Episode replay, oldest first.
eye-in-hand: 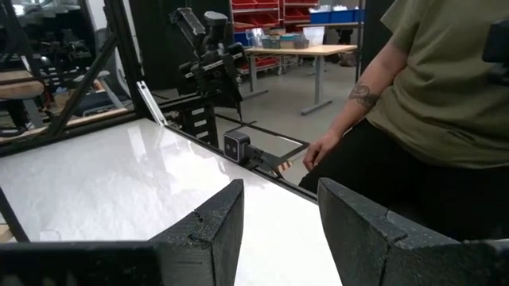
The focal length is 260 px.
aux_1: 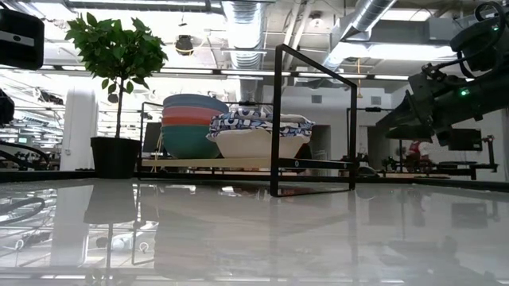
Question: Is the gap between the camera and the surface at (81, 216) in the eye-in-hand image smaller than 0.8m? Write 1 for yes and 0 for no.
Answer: 1

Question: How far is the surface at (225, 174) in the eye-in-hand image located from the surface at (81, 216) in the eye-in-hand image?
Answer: ~0.208m

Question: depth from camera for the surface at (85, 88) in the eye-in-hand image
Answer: ~0.608m

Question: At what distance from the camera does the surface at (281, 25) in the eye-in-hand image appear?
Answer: ~3.715m

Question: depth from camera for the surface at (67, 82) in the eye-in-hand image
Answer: ~1.684m

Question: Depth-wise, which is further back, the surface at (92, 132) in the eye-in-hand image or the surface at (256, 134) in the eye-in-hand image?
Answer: The surface at (256, 134) in the eye-in-hand image

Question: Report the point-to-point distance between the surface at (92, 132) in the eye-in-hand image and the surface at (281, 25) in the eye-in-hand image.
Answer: ~3.608m

